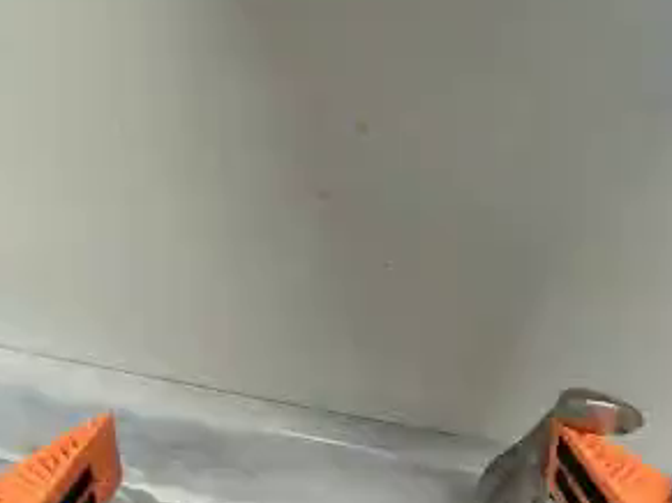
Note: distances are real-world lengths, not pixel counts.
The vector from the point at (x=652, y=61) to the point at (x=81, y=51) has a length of 26.1 centimetres.
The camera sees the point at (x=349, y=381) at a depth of 35.0 centimetres.
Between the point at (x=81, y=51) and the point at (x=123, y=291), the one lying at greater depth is the point at (x=123, y=291).
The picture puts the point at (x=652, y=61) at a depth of 22.6 centimetres.
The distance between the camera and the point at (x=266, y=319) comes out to 34.2 centimetres.
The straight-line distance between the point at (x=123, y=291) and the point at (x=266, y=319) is 10.0 centimetres.
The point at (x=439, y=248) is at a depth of 28.8 centimetres.
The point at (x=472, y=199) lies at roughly 27.1 centimetres from the camera.
